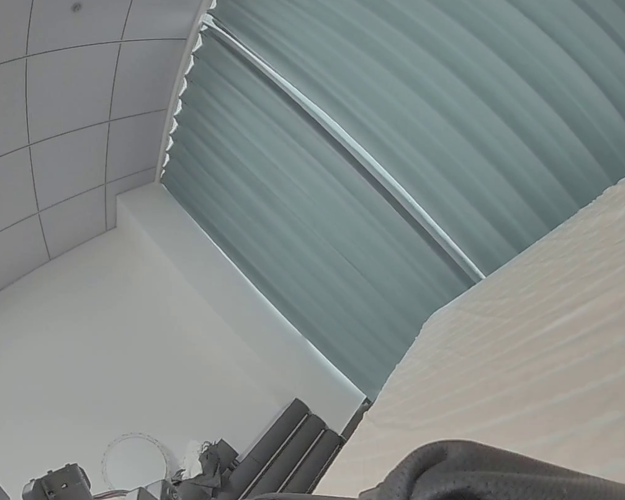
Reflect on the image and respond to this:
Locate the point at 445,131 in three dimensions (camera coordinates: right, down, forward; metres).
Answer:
(0.630, -0.615, 1.517)

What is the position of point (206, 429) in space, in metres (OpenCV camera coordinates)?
(-0.858, 1.295, 2.191)

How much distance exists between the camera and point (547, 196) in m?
1.294

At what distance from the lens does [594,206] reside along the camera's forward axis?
2.853ft

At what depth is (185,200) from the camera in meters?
3.039

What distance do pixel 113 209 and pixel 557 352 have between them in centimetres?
348.5

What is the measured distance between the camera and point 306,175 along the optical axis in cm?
211.7

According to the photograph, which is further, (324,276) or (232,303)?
(232,303)

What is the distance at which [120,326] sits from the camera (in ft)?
8.135

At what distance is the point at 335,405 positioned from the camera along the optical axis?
247.5 cm

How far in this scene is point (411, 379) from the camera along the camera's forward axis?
1.000 meters

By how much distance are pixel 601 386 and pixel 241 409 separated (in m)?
2.529

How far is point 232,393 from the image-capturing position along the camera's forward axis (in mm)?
2429

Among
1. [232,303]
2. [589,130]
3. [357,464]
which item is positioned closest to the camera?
[357,464]

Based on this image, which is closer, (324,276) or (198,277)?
(324,276)

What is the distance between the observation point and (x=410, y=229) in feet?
5.907

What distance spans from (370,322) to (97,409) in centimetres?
212.0

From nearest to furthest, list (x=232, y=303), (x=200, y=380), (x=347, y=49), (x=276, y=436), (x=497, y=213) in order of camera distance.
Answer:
(x=497, y=213) → (x=347, y=49) → (x=276, y=436) → (x=200, y=380) → (x=232, y=303)

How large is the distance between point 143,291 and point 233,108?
5.383 feet

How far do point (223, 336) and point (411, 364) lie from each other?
187.5 cm

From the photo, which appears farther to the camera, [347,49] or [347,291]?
[347,291]

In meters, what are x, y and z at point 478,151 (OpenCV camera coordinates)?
(0.779, -0.517, 1.443)

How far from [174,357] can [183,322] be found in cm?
31.4
